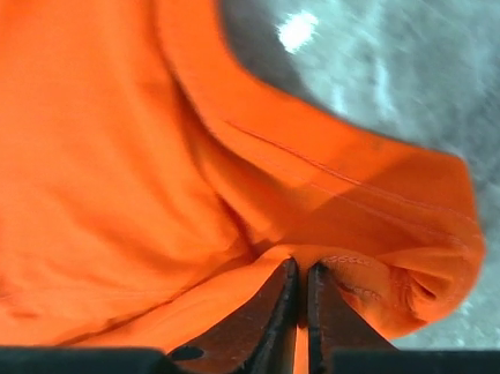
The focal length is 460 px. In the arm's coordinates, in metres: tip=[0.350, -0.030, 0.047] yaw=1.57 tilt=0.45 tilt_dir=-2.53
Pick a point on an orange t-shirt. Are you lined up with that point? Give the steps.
Orange t-shirt: pixel (129, 181)
Spot straight below the gripper: (321, 237)
Error right in the picture ≈ -0.081 m
Error up in the picture ≈ 0.011 m
Picture right, in the arm's axes = (cos(yaw), sin(yaw)) = (cos(1.57), sin(1.57)) = (0.001, 1.000)
Picture up, in the arm's axes = (-sin(yaw), cos(yaw)) = (-1.000, 0.001)
Move = error right × picture right + error up × picture up = -0.081 × (0.001, 1.000) + 0.011 × (-1.000, 0.001) = (-0.011, -0.081) m
Target = tip + move = (0.350, -0.030) + (-0.011, -0.081) = (0.339, -0.111) m
Distance to move = √((-0.011)² + (-0.081)²) = 0.082 m
Lined up (within 0.02 m)? 0.082 ≥ 0.02, so no
